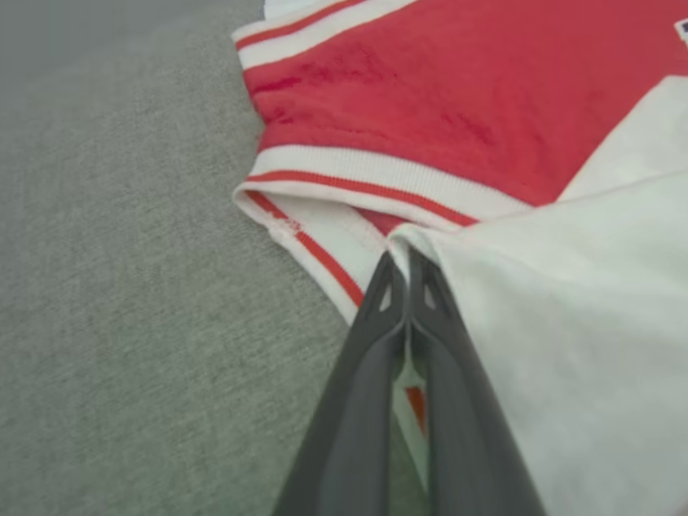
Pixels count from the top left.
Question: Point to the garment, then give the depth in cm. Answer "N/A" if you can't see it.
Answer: (685,296), 8.2 centimetres

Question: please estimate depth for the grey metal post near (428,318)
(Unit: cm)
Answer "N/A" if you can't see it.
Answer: N/A

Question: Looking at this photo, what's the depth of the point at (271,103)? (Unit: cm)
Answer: 13.7

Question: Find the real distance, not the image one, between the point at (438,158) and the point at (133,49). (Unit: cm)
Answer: 17.7

